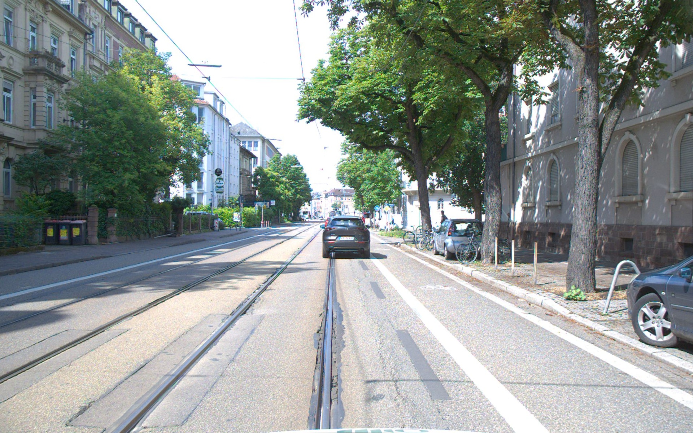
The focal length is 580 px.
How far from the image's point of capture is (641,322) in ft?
24.3

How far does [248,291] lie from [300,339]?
4749mm

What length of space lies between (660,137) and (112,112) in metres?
25.4

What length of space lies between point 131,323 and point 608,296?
27.2 feet

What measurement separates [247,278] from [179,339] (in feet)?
24.1

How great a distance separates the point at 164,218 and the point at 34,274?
76.1 ft

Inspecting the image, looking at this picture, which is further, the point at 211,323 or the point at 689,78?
the point at 689,78

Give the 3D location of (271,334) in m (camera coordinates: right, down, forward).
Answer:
(-1.05, 1.52, 7.61)

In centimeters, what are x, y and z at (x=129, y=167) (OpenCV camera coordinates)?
(-1150, -224, 3005)

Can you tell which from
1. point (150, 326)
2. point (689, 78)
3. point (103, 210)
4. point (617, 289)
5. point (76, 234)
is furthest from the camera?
point (103, 210)

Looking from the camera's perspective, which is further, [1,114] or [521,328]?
[1,114]

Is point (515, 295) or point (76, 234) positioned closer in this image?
point (515, 295)

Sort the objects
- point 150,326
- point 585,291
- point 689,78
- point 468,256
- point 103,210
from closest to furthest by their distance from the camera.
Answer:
point 150,326 < point 585,291 < point 689,78 < point 468,256 < point 103,210

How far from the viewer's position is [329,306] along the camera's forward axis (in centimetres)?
1029

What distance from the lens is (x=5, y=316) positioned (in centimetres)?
885

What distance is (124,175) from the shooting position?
2952 centimetres

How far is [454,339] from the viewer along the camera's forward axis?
752cm

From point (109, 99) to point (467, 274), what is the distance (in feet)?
75.0

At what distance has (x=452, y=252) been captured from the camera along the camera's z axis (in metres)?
21.8

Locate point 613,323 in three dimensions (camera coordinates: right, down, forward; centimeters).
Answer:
(394, 159, 878)

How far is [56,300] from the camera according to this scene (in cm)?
1062

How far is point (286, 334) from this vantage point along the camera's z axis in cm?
766

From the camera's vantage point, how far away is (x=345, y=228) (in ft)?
68.1
